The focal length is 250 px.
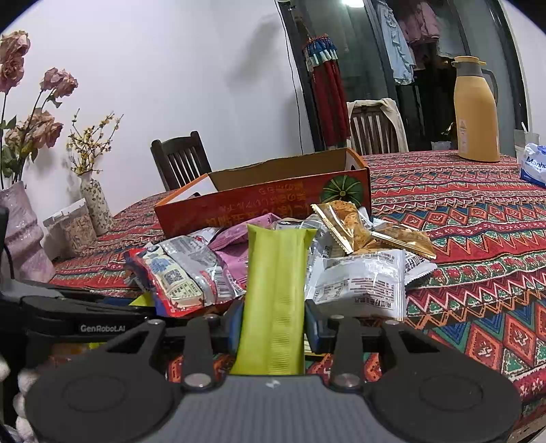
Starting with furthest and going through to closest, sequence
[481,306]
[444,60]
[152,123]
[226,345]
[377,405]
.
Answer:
[444,60], [152,123], [481,306], [226,345], [377,405]

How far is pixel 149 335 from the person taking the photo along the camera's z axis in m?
0.075

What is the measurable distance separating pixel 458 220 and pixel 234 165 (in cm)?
176.5

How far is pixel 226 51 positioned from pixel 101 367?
7.696 feet

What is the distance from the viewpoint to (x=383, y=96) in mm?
1734

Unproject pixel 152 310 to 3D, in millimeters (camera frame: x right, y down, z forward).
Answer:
(-96, 51, 179)

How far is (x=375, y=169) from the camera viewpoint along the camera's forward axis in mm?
567

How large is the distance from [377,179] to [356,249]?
0.325 m

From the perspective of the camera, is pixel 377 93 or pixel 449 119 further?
pixel 449 119

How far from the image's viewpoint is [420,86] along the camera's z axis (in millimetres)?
2532

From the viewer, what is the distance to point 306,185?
1.051ft

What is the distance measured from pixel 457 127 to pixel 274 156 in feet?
5.421

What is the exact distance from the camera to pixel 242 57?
1.669 m

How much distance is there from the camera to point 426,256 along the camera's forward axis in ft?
0.656

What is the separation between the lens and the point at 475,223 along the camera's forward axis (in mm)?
249

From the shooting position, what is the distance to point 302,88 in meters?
1.638

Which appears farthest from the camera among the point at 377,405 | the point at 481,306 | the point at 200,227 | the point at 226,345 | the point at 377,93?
the point at 377,93

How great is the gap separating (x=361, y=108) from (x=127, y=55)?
1.466 m

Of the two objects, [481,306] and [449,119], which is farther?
[449,119]

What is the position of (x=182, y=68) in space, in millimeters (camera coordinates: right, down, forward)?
(-559, -1081, 1187)

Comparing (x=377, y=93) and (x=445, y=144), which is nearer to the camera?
(x=377, y=93)

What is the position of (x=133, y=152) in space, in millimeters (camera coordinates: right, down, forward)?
(-586, -393, 890)

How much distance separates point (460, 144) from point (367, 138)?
111.5 cm
